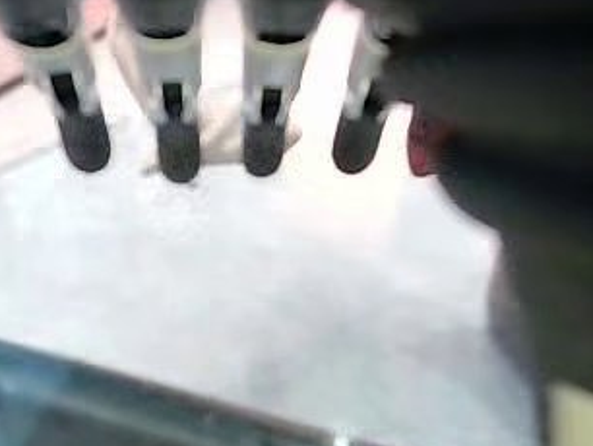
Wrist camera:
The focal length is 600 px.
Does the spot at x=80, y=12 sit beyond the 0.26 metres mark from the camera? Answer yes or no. no
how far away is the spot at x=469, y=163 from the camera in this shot 0.07 metres
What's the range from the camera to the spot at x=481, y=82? 0.06 metres
